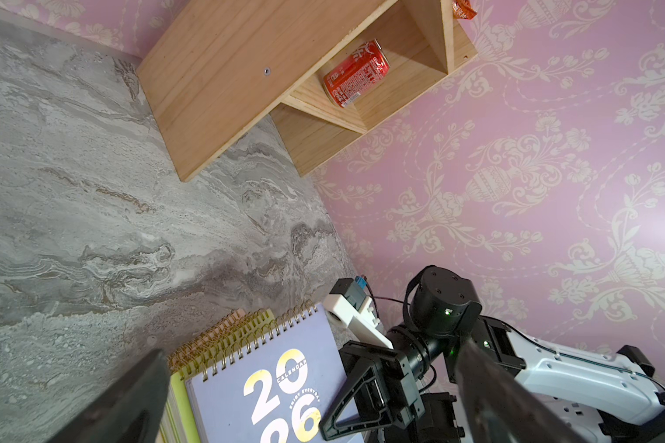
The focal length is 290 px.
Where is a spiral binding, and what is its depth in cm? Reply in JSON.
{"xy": [298, 313], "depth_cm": 32.6}
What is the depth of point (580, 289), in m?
0.666
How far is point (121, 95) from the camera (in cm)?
44.1
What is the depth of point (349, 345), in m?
0.376
